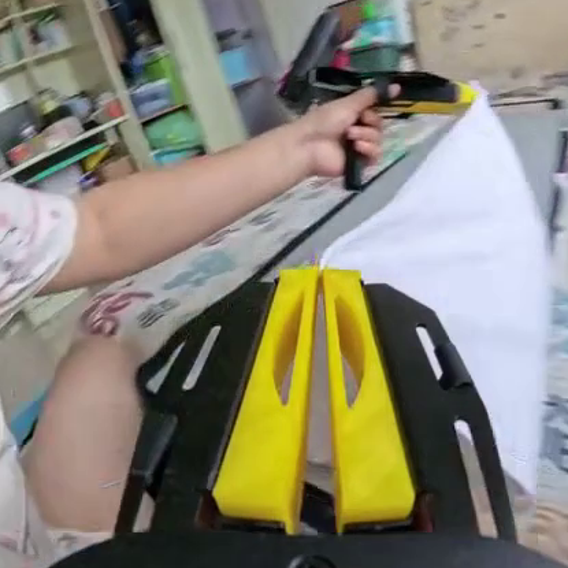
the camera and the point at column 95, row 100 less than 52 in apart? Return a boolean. false
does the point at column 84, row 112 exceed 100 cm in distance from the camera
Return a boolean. true
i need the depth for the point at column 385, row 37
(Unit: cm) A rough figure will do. 230 cm
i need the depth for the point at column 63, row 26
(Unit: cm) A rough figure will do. 256 cm
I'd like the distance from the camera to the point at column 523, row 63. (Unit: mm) 2015 mm
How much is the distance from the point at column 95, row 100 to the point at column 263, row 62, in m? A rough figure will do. 1.58 m
